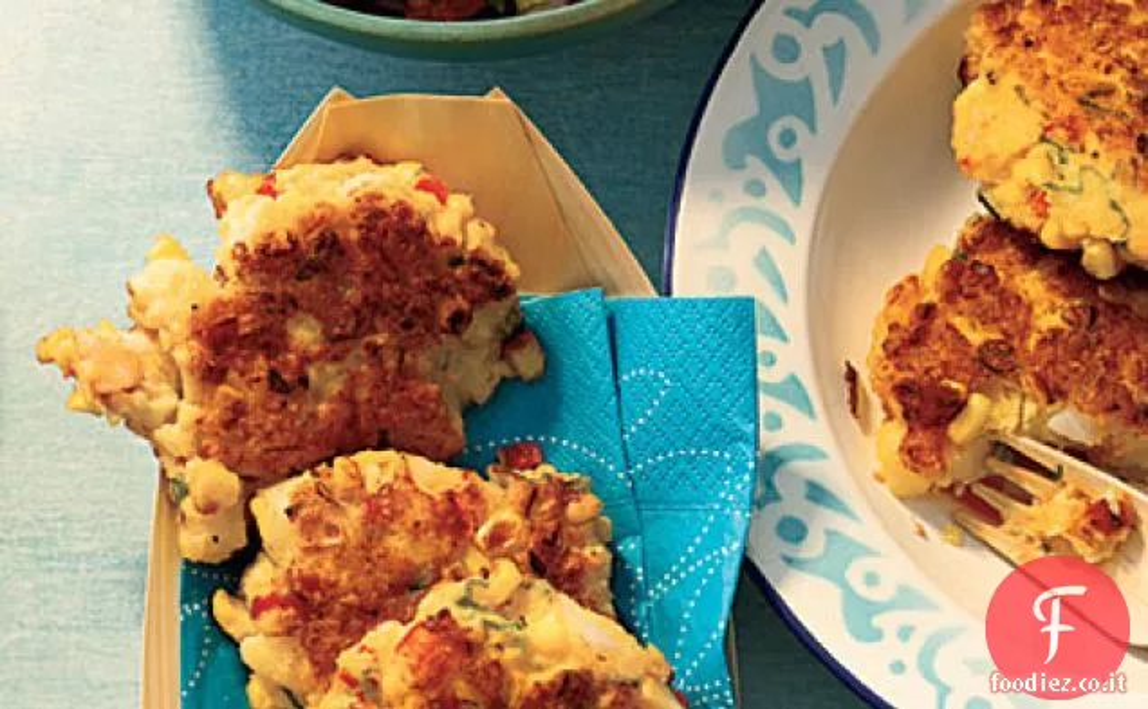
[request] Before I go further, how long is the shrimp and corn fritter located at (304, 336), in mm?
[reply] Looks like 100 millimeters.
